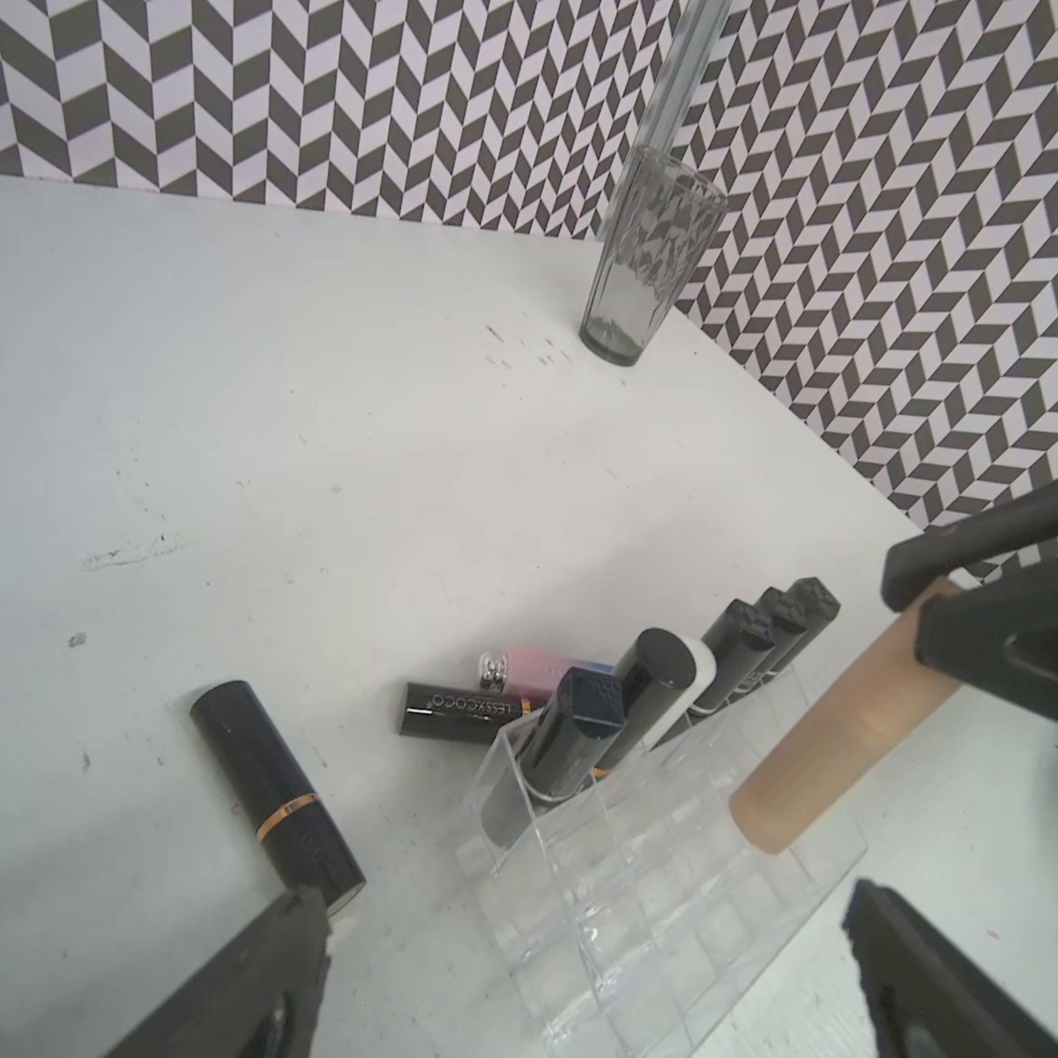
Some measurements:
Operator: If I poke the black lipstick on its right side, will it slide toward the centre of the photo?
Robot: no
Operator: Would tapping the black lipstick from the right move it closer to the middle of the image?
Robot: no
